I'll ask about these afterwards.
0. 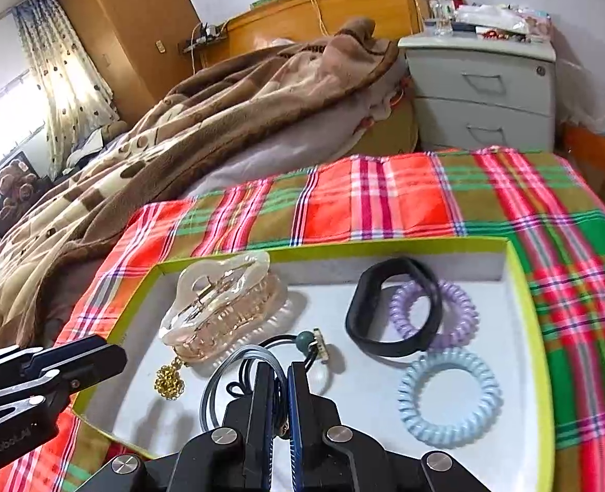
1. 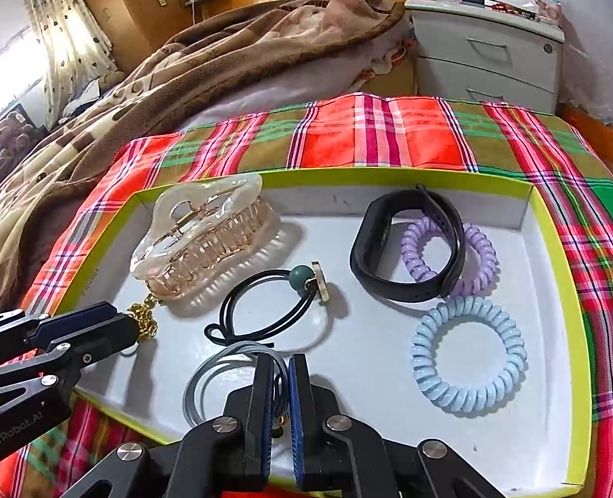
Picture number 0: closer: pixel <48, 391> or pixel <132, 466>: Pixel <132, 466>
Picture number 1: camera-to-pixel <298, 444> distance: 0.06 m
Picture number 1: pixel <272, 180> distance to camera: 0.19 m
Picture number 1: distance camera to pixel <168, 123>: 0.44 m
